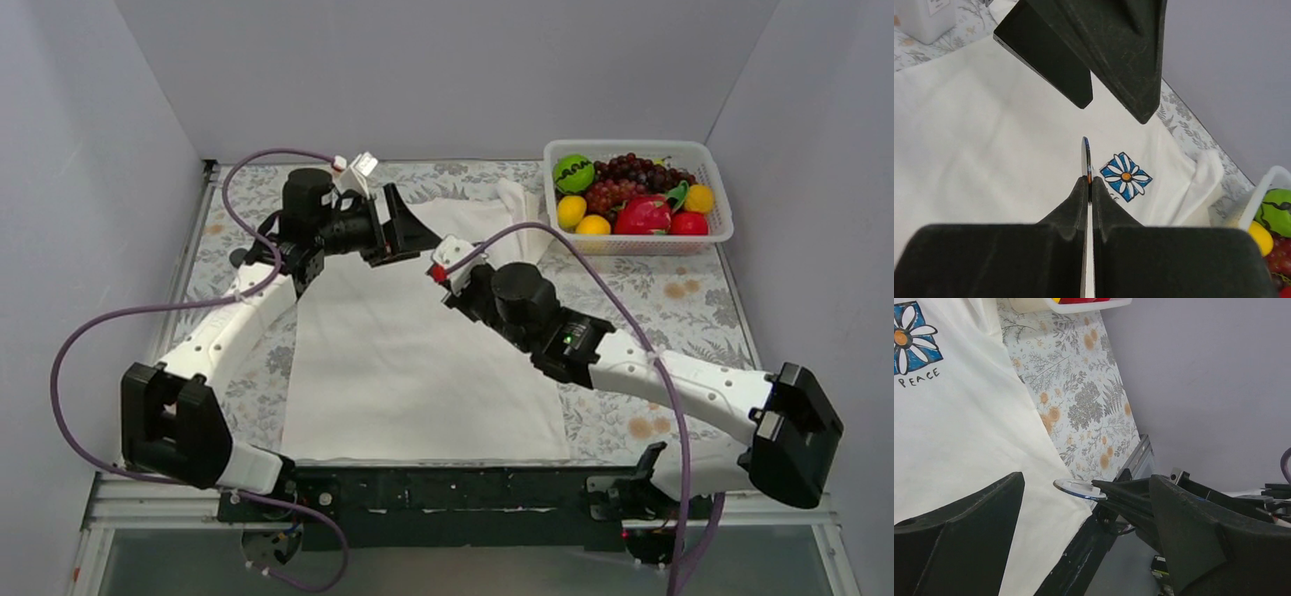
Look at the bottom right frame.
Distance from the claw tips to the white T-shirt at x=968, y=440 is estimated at 259 mm.
